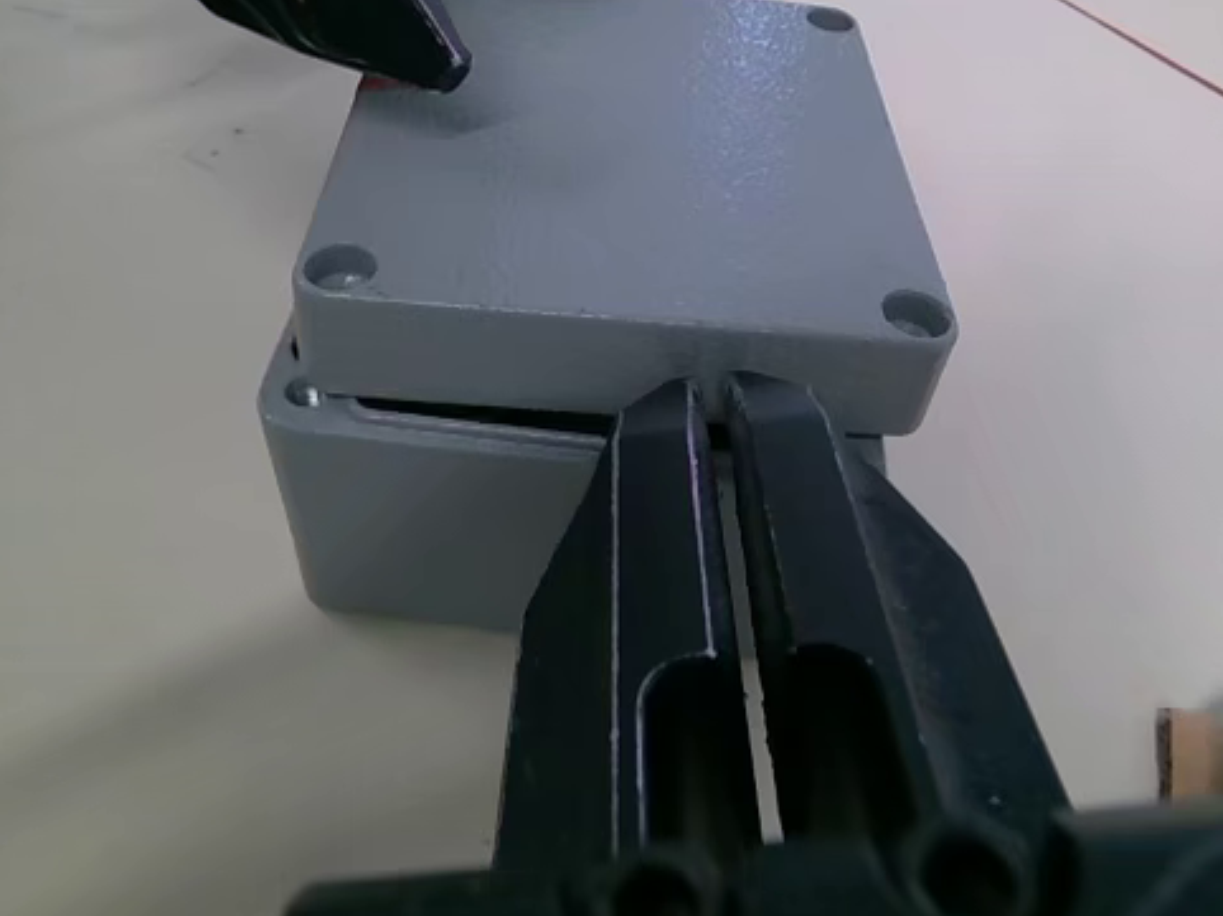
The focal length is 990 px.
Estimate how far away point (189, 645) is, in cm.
12.0
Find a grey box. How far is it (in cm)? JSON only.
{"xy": [655, 191], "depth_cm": 11.1}
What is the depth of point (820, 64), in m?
0.136
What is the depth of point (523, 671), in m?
0.067
